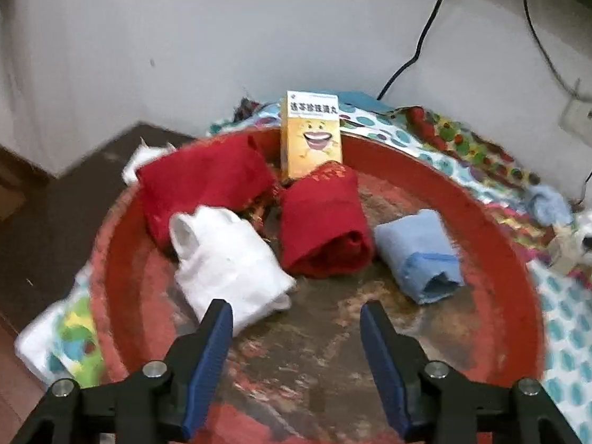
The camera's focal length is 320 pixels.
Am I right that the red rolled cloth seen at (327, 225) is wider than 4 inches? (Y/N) N
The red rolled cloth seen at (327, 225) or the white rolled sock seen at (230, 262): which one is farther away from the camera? the red rolled cloth
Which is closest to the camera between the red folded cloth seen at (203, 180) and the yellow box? the red folded cloth
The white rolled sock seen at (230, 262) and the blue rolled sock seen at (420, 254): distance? 4.9 inches
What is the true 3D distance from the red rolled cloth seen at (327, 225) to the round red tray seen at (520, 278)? 6.7 inches
